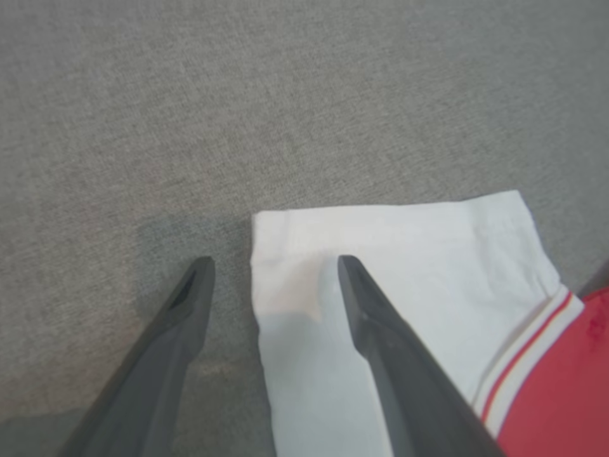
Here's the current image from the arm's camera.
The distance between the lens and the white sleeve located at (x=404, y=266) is 0.126 metres.
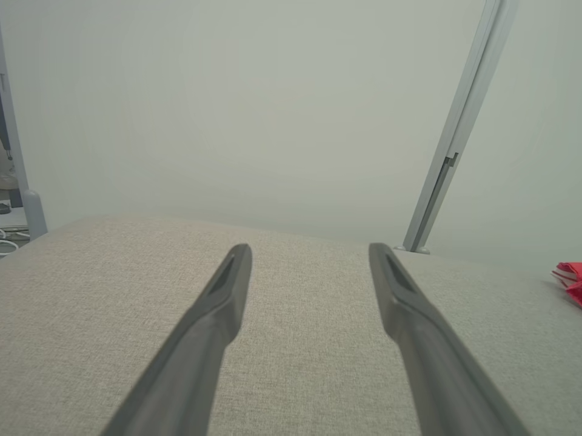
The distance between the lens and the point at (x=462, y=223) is 0.759 metres.
